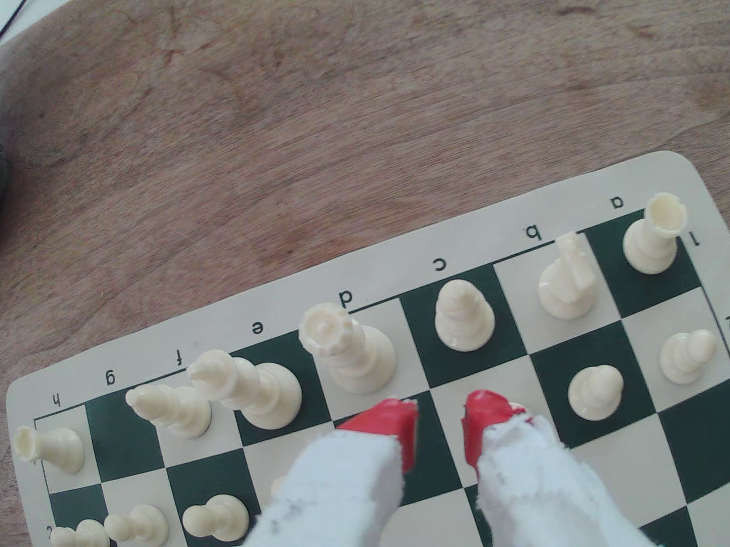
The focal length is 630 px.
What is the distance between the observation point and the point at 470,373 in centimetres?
22.2

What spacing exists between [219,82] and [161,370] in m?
0.146

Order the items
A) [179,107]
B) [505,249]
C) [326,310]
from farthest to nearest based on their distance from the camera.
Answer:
[179,107], [505,249], [326,310]

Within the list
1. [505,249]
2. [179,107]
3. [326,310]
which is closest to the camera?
[326,310]

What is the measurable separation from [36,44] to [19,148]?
0.330 feet

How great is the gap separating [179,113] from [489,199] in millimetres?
161

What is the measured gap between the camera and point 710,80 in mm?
242

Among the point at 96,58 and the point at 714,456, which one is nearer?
the point at 714,456

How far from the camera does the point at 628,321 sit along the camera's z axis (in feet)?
0.706

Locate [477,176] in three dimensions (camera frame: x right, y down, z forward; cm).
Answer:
(4.5, -4.0, 24.9)

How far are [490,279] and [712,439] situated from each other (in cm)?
10.7

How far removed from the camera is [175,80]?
30.4 centimetres

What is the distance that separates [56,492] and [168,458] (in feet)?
0.236

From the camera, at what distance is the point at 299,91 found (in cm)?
28.2

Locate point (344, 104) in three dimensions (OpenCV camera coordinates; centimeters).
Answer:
(-1.0, -7.6, 27.4)

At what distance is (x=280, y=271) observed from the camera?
25.2 cm

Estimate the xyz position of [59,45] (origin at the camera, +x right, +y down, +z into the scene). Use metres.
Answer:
(-0.215, -0.158, 0.349)

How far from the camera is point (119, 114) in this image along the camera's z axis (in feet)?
1.004

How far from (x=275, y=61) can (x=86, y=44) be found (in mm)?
153

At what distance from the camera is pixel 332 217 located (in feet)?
0.839

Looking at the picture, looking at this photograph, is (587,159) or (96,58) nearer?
(587,159)

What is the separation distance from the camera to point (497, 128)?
254 mm

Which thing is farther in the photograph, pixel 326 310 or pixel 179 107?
pixel 179 107
